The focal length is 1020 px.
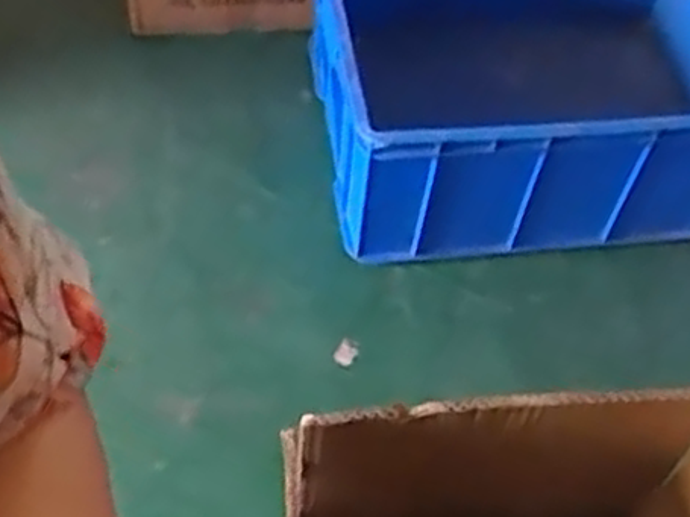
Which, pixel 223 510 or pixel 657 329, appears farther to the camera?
pixel 657 329

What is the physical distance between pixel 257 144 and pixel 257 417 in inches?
15.46

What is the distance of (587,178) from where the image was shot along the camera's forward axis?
1.120 meters

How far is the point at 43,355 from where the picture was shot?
0.908 ft

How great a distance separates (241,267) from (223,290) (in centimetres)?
3.7

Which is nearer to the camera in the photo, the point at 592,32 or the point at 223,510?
the point at 223,510

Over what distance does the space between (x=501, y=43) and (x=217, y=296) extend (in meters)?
0.517

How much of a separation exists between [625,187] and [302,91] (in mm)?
483

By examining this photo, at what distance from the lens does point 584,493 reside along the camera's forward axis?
76.3cm

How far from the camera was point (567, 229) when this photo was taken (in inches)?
47.35

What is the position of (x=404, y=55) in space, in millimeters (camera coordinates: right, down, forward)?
(83, -288, 1459)

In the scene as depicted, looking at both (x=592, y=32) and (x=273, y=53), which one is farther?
(x=273, y=53)

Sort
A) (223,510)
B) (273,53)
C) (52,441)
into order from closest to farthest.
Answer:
(52,441), (223,510), (273,53)

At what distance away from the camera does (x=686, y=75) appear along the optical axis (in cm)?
127.2

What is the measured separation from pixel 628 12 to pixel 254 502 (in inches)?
29.82

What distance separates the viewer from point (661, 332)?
48.33 inches

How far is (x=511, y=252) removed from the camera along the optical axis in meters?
1.247

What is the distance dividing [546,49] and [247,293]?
20.22 inches

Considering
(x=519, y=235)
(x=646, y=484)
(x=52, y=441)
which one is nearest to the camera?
(x=52, y=441)

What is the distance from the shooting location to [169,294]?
1.226 metres

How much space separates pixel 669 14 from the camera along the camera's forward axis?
4.132ft

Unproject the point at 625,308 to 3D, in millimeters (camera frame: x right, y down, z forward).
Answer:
(339, 61, 1241)

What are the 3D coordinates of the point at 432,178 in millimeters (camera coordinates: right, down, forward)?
(96, -88, 1122)
